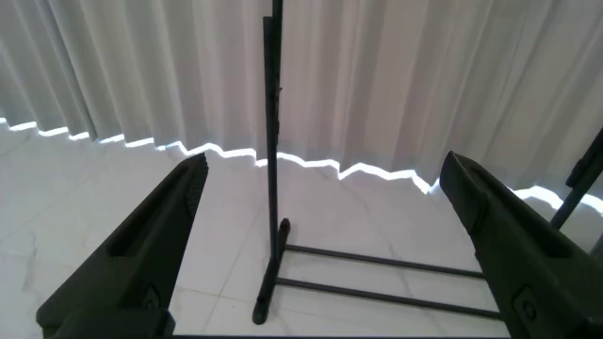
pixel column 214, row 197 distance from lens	4.3 feet
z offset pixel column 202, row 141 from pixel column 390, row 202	1.0 feet
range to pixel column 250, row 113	4.8 feet
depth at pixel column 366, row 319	2.8 feet
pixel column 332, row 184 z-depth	4.6 feet
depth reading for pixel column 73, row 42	4.5 feet
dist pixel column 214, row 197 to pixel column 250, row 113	1.5 feet
